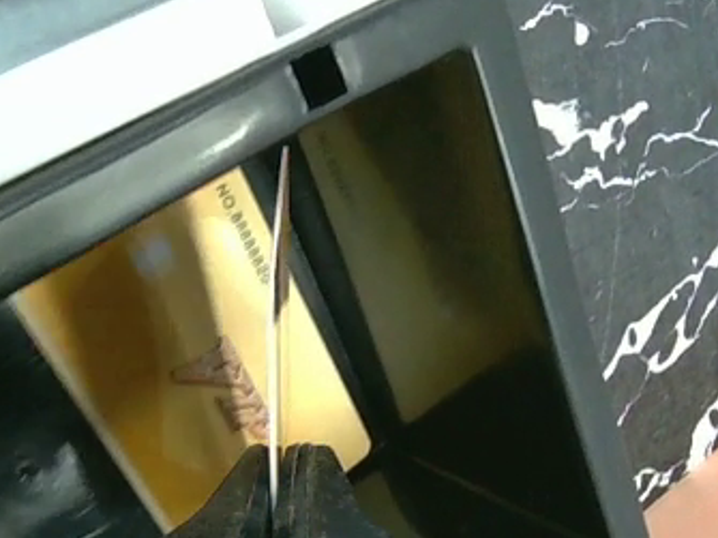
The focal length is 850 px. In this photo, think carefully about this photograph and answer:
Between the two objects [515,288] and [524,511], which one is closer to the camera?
[515,288]

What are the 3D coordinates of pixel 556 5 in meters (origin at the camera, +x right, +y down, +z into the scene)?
(0.054, -0.072, 0.244)

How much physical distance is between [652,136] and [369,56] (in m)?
0.180

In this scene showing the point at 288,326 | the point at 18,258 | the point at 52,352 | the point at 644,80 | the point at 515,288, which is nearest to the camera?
the point at 18,258

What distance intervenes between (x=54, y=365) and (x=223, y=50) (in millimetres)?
91

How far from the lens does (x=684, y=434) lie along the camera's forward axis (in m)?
0.302

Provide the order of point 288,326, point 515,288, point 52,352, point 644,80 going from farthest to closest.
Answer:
point 644,80 → point 288,326 → point 52,352 → point 515,288

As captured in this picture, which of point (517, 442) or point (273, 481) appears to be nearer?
point (273, 481)

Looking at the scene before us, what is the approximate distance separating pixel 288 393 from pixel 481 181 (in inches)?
3.28

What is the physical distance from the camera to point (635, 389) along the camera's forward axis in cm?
28.3

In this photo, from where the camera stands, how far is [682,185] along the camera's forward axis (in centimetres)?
28.3

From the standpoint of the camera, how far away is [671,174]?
0.280 m

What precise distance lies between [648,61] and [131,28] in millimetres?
206

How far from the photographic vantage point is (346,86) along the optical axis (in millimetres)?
115

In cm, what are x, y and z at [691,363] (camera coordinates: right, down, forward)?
(11.7, 3.4, 29.9)

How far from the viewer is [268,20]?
0.110 metres

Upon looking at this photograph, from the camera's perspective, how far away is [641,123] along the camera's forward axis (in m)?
0.269

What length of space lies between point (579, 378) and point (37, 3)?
0.122 metres

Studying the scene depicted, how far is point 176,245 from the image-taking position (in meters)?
0.181

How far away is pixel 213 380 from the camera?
189mm

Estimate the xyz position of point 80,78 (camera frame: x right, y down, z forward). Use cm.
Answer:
(-3.2, -2.2, 9.8)

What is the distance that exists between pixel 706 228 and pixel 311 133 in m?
0.173

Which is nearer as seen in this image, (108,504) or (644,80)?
(108,504)
